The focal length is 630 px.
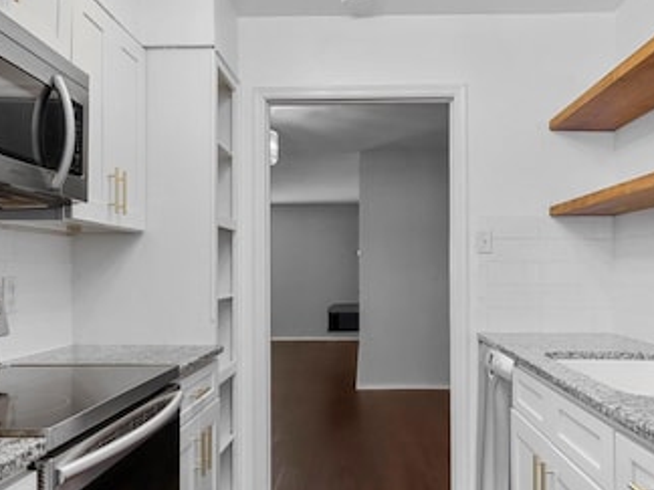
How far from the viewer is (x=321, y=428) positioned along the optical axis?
14.4 feet

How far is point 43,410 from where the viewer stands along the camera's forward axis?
1277 mm

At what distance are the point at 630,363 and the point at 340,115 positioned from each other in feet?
10.1

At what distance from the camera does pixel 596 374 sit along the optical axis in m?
2.12

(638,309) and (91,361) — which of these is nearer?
(91,361)

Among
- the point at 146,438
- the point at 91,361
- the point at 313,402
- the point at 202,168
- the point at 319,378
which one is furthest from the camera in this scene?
the point at 319,378

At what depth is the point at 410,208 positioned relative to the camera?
5.98 m

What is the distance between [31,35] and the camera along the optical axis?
5.05ft

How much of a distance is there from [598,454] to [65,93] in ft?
5.04

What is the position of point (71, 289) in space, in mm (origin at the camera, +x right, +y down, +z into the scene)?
(-985, 173, 2448)

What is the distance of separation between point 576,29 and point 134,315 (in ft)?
7.59

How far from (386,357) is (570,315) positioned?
3.18 meters

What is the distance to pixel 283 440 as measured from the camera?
13.3 ft

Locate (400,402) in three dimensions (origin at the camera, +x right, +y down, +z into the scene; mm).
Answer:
(621, 1323, 5227)

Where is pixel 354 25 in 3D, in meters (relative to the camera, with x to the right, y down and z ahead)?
(0.13, -1.01, 2.91)

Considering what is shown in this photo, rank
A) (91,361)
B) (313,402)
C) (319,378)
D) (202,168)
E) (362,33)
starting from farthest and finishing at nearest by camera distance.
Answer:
(319,378) > (313,402) > (362,33) > (202,168) > (91,361)

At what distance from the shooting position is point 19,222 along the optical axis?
1.87 m

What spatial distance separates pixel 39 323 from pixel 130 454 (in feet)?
3.23

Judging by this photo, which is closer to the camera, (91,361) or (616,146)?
(91,361)

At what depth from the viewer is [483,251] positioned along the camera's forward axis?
9.27ft

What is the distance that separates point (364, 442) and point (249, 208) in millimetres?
1926

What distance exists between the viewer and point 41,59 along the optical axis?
1562 millimetres

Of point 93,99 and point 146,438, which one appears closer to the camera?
point 146,438
